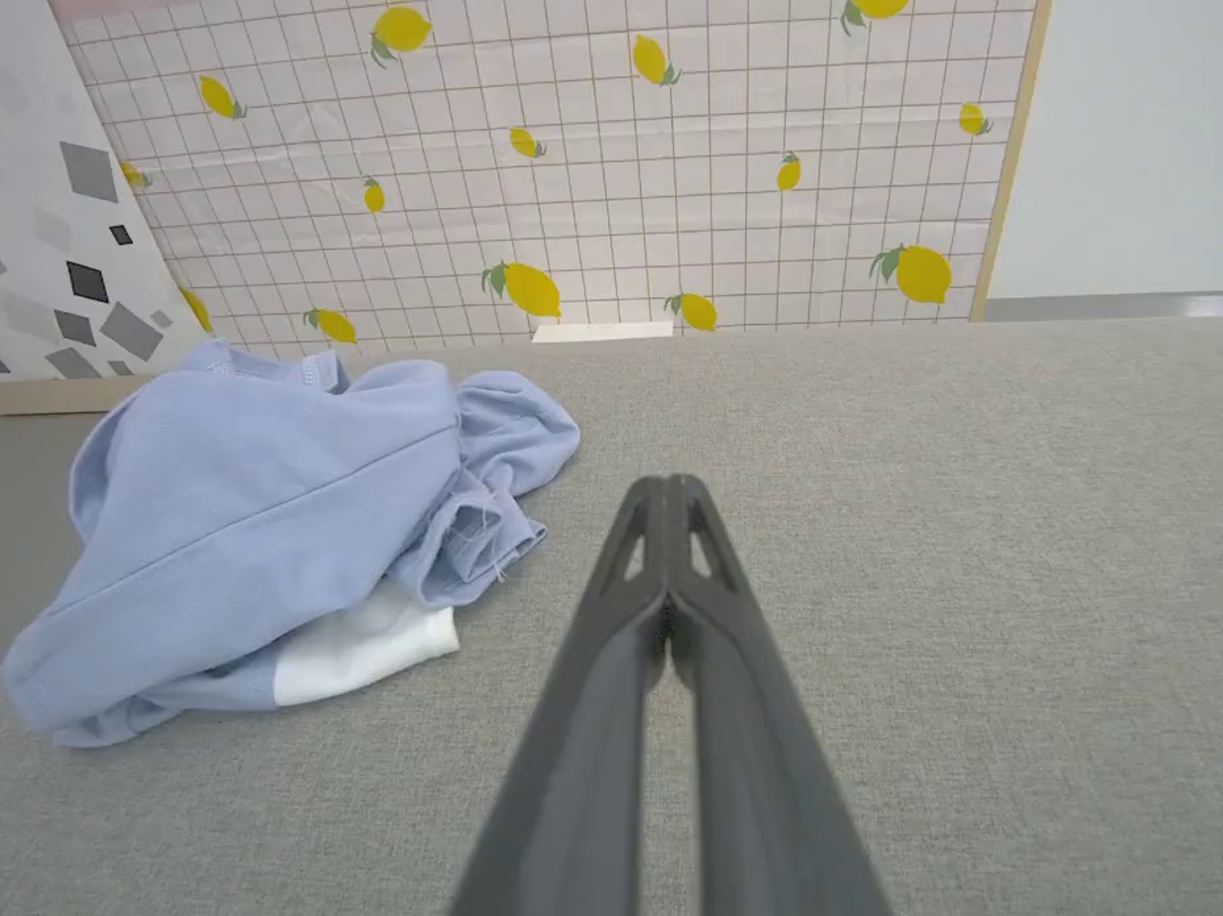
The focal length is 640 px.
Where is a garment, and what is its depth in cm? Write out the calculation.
Pixel: (278, 484)
Edge pixels: (186, 364), (321, 615)
Span in the image = sqrt((321 - 186)^2 + (615 - 364)^2) = 285 px
Actual span: about 10.7 cm
Depth = focal length * actual span / span in the image = 640 * 10.7 / 285 = 24.0 cm
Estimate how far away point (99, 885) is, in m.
0.21
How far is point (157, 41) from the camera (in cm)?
80.5
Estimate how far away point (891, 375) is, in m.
0.41
